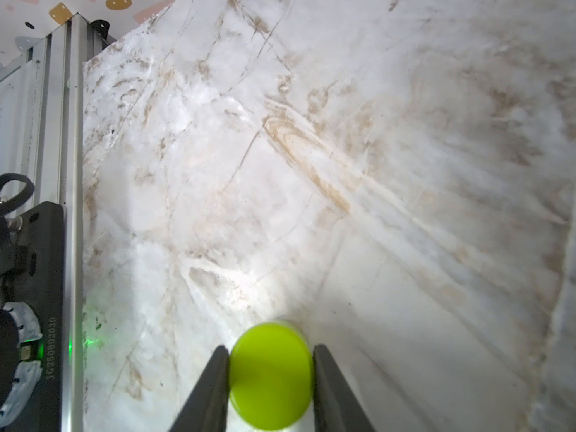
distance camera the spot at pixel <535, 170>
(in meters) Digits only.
0.117
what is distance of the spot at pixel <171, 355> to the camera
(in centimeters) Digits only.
14.0
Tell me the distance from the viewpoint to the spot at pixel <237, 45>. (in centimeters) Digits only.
18.7
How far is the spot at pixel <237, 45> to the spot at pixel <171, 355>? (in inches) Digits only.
7.7
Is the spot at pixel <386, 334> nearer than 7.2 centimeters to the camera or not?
Nope.
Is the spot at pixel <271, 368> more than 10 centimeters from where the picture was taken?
Nope.
